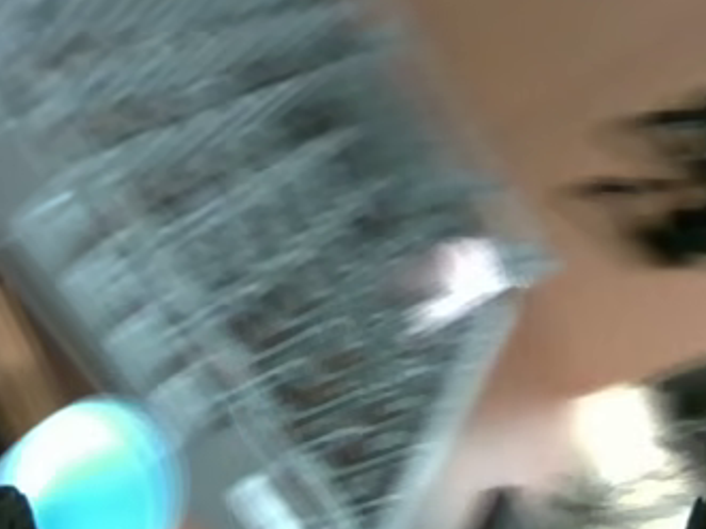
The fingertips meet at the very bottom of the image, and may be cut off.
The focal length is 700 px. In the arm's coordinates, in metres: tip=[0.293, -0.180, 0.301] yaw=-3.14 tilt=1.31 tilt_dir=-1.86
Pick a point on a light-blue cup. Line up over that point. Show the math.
Light-blue cup: at (94, 470)
Spot straight below the gripper: left of the picture
Error right in the picture ≈ 0.070 m
Error up in the picture ≈ 0.110 m
Picture right, in the arm's axes = (cos(yaw), sin(yaw)) = (cos(-3.14), sin(-3.14)) = (-1.000, -0.002)
Picture up, in the arm's axes = (-sin(yaw), cos(yaw)) = (0.002, -1.000)
Move = error right × picture right + error up × picture up = 0.070 × (-1.000, -0.002) + 0.110 × (0.002, -1.000) = (-0.070, -0.110) m
Target = tip + move = (0.293, -0.180) + (-0.070, -0.110) = (0.223, -0.290) m
Length of the move = √((-0.070)² + (-0.110)²) = 0.130 m
Already lined up (within 0.02 m)? 0.130 ≥ 0.02, so no
